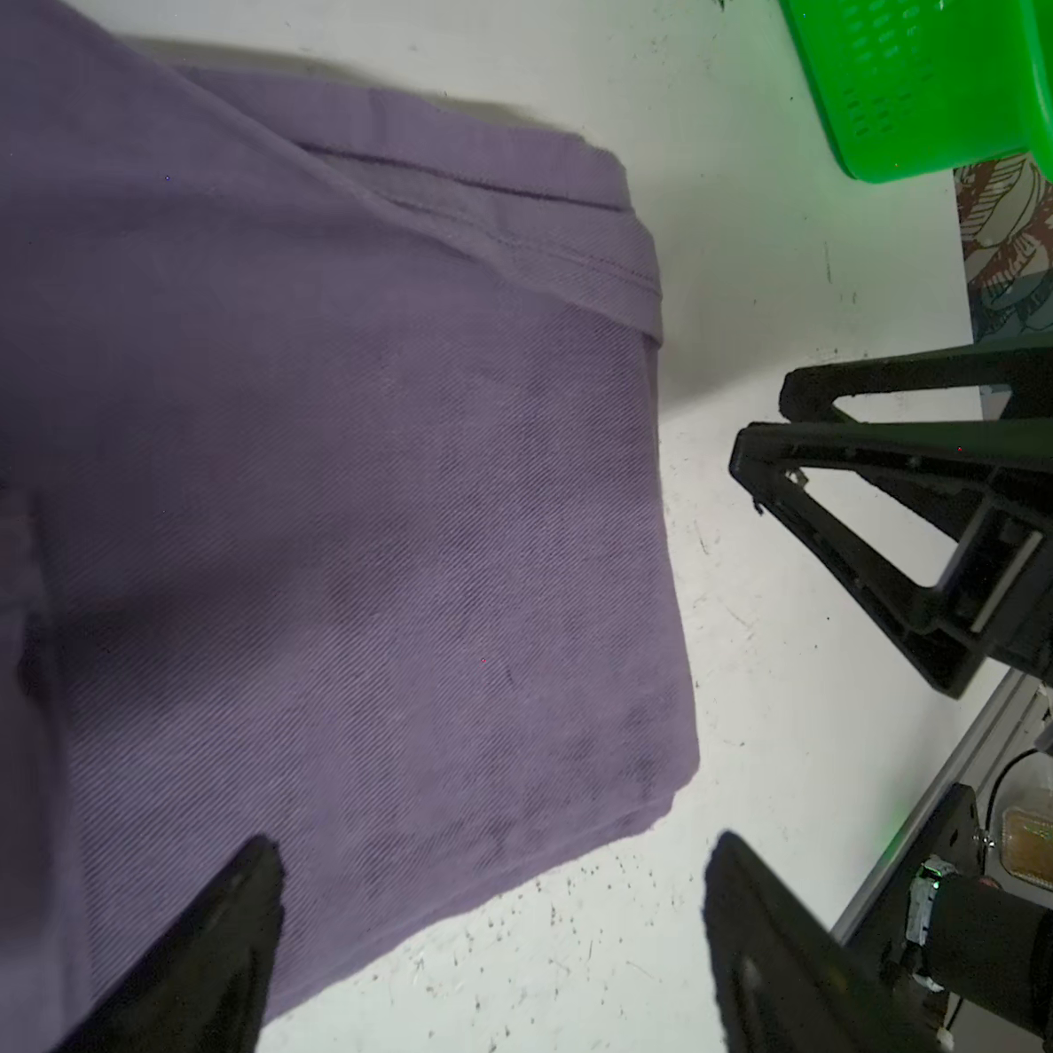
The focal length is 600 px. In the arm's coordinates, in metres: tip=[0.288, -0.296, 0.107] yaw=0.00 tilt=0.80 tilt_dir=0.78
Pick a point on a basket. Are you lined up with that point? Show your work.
Basket: at (931, 82)
Where the gripper would land if lowered straight down: (321, 745)
Error right in the picture ≈ 0.285 m
Error up in the picture ≈ 0.266 m
Picture right, in the arm's axes = (cos(yaw), sin(yaw)) = (cos(0.00), sin(0.00)) = (1.000, 0.000)
Picture up, in the arm's axes = (-sin(yaw), cos(yaw)) = (0.000, 1.000)
Move = error right * picture right + error up * picture up = 0.285 * (1.000, 0.000) + 0.266 * (0.000, 1.000) = (0.285, 0.266) m
New position = tip + move = (0.288, -0.296) + (0.285, 0.266) = (0.573, -0.030) m
Distance to move = sqrt(0.285^2 + 0.266^2) = 0.390 m
Lined up (within 0.02 m)? 0.390 >= 0.02, so no
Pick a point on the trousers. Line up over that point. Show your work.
Trousers: at (333, 506)
Where the gripper would land if lowered straight down: (321, 745)
Error right in the picture ≈ 0.000 m
Error up in the picture ≈ 0.058 m
Picture right, in the arm's axes = (cos(yaw), sin(yaw)) = (cos(0.00), sin(0.00)) = (1.000, 0.000)
Picture up, in the arm's axes = (-sin(yaw), cos(yaw)) = (0.000, 1.000)
Move = error right * picture right + error up * picture up = 0.000 * (1.000, 0.000) + 0.058 * (0.000, 1.000) = (0.000, 0.058) m
New position = tip + move = (0.288, -0.296) + (0.000, 0.058) = (0.288, -0.238) m
Distance to move = sqrt(0.000^2 + 0.058^2) = 0.058 m
Lined up before the move (within 0.02 m)? 0.058 >= 0.02, so no
